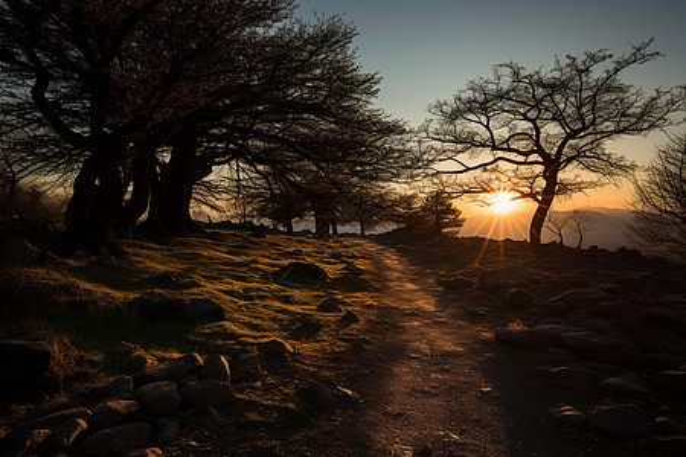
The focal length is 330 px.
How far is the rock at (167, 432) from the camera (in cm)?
316.4
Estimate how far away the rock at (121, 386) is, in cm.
359.2
